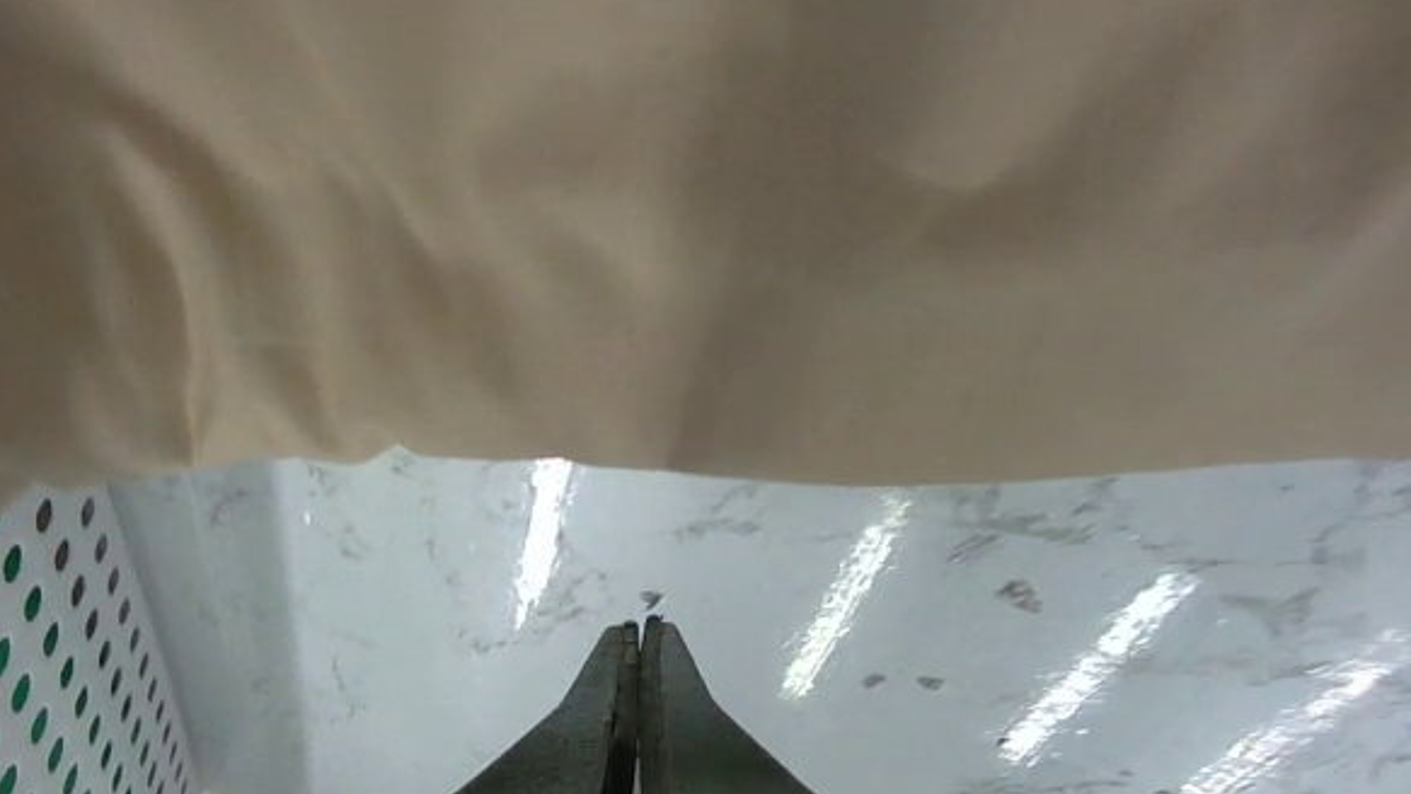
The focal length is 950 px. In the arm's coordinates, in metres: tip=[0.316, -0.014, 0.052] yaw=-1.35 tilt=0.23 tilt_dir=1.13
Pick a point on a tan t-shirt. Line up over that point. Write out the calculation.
Tan t-shirt: at (637, 187)
Spot straight below the gripper: (680, 479)
Gap right in the image ≈ -0.002 m
Gap up in the image ≈ 0.067 m
Image right, in the arm's axes = (cos(yaw), sin(yaw)) = (cos(-1.35), sin(-1.35)) = (0.219, -0.976)
Image up, in the arm's axes = (-sin(yaw), cos(yaw)) = (0.976, 0.219)
Move = gap right × image right + gap up × image up = -0.002 × (0.219, -0.976) + 0.067 × (0.976, 0.219) = (0.065, 0.017) m
Target = tip + move = (0.316, -0.014) + (0.065, 0.017) = (0.381, 0.003) m
Length of the move = √(0.065² + 0.017²) = 0.067 m
Lined up before the move (within 0.02 m)? 0.067 ≥ 0.02, so no
